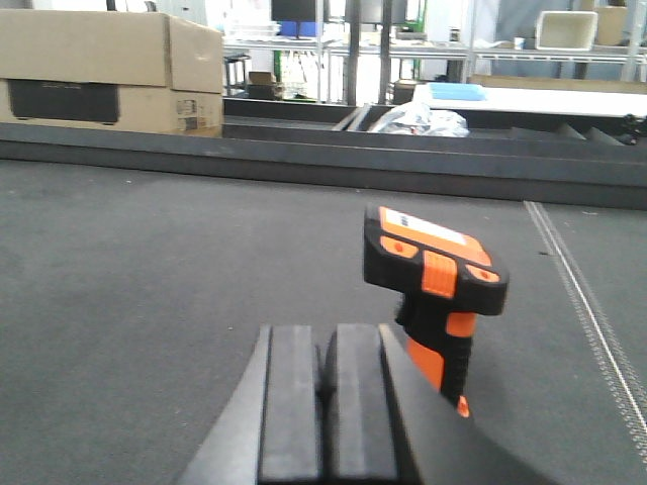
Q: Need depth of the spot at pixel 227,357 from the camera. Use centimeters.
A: Looks like 49cm.
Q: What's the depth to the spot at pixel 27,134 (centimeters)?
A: Depth: 102cm.
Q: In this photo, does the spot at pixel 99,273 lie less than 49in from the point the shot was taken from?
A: Yes.
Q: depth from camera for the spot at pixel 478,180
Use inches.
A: Approximately 35in.
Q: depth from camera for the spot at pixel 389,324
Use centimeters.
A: The camera is 53cm from the spot at pixel 389,324.
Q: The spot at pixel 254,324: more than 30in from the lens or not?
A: No.
